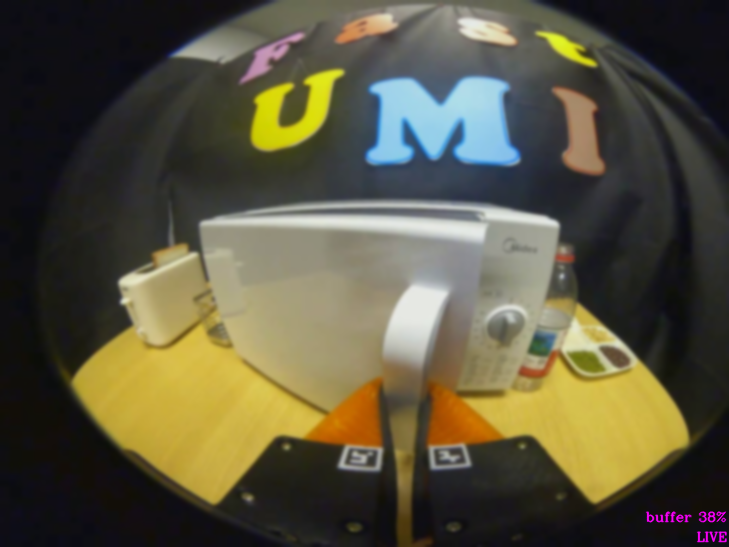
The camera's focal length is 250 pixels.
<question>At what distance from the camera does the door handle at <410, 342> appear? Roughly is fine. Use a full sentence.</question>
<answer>Seen from the camera, the door handle at <410, 342> lies at a depth of 10 cm.</answer>
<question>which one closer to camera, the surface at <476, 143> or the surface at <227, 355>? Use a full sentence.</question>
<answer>Between the surface at <476, 143> and the surface at <227, 355>, the one that comes first in depth is the surface at <227, 355>.</answer>
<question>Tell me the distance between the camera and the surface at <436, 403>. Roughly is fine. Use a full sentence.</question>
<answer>From where the picture was taken, the surface at <436, 403> is about 10 cm away.</answer>
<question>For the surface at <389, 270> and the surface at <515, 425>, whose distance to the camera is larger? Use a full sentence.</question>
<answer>Checking the surface at <389, 270> against the surface at <515, 425>, the farther from the camera turns out to be the surface at <515, 425>.</answer>
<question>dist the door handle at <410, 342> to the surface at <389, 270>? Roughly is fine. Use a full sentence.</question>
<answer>The estimated distance from the surface at <389, 270> to the door handle at <410, 342> is 4 cm.</answer>
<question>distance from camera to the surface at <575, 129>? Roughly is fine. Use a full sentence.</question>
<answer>The camera sees the surface at <575, 129> at a depth of 32 cm.</answer>
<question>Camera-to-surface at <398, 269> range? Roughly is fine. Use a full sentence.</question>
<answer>Relative to the camera, the surface at <398, 269> sits at a depth of 12 cm.</answer>
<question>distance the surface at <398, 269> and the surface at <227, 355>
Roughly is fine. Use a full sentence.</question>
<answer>Between the surface at <398, 269> and the surface at <227, 355>, the distance is 39 cm.</answer>
